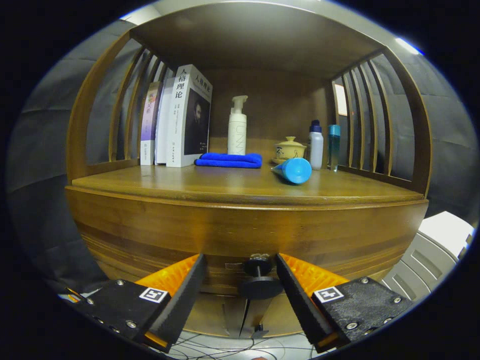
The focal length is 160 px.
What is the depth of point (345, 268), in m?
0.144
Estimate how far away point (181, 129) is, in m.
0.280
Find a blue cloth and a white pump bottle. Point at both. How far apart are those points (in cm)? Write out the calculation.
Blue cloth: pixel (213, 159), depth ≈ 32.7 cm
White pump bottle: pixel (238, 118), depth ≈ 34.9 cm
Gap in the image plane ≈ 12.7 cm
Depth gap = 34.9 - 32.7 = 2.2 cm
Distance = √(gap in the image plane² + depth gap²) = √(12.7² + 2.2²) = 12.9 cm
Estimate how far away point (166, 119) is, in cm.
28.5
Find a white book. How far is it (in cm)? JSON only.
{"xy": [191, 96], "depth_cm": 28.5}
